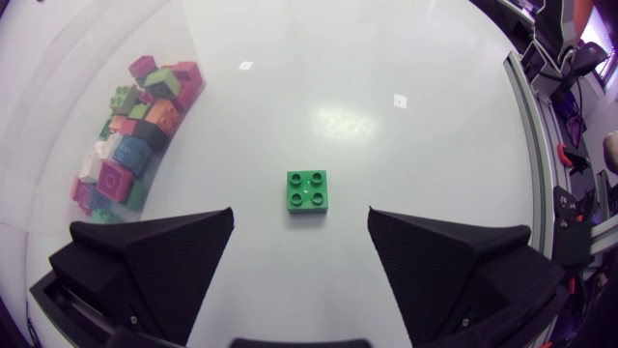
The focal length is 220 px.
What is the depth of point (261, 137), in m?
0.213
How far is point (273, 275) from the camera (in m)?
0.159
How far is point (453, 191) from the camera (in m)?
0.175
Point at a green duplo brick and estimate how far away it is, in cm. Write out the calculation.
Pixel: (308, 189)
Opposite edges: (307, 170), (307, 213)
Apparent size = 213 − 170 = 43 px
Real size ≈ 3.4 cm
Distance from the camera = focal length × real size ÷ apparent size = 220 × 3.4 ÷ 43 = 17.4 cm
